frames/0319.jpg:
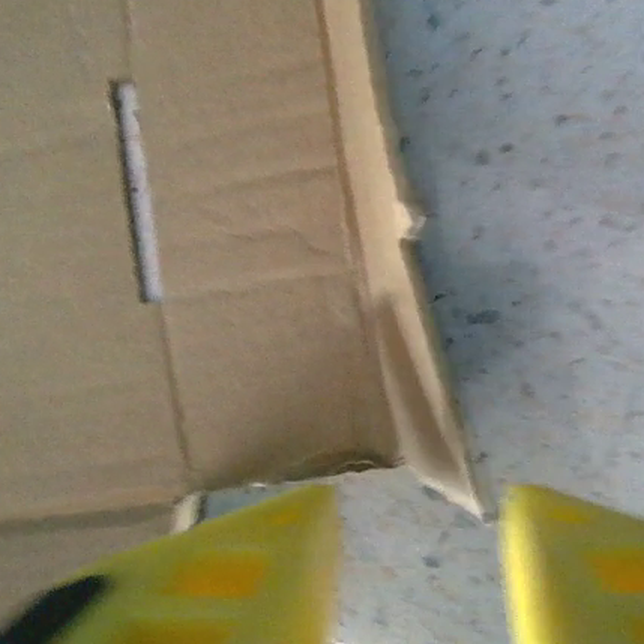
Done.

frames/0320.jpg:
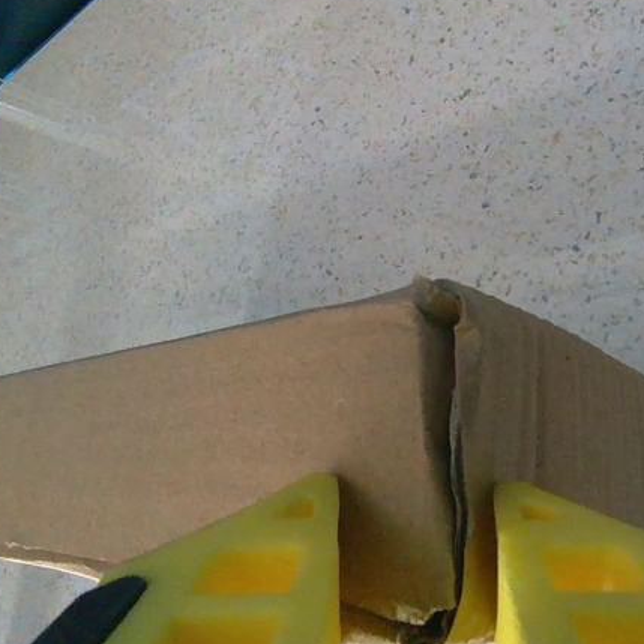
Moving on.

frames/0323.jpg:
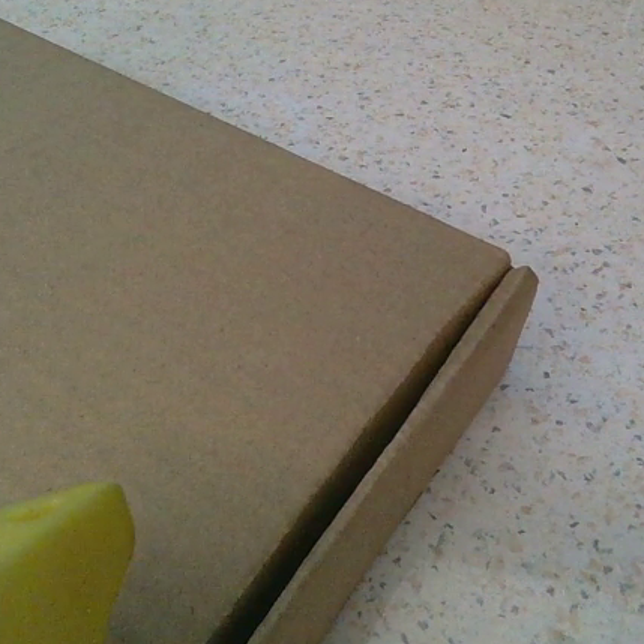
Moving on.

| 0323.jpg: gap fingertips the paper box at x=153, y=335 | 7.8 centimetres. |
